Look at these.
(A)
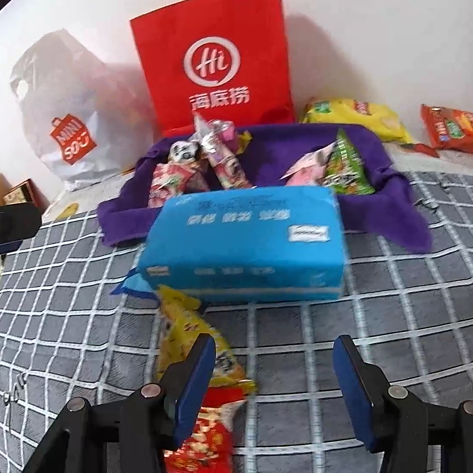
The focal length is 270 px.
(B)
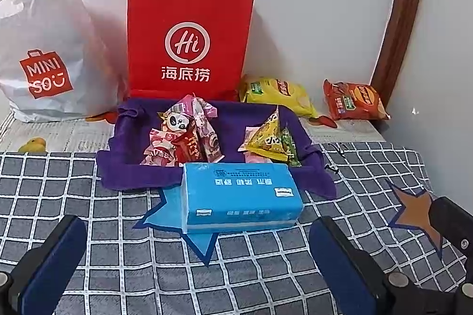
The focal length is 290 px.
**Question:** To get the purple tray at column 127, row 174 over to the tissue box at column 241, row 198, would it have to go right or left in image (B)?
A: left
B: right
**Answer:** B: right

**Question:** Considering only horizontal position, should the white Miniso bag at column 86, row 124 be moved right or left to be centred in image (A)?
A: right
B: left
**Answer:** A: right

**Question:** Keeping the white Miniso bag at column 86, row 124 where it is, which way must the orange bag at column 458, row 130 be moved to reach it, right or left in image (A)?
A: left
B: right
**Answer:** A: left

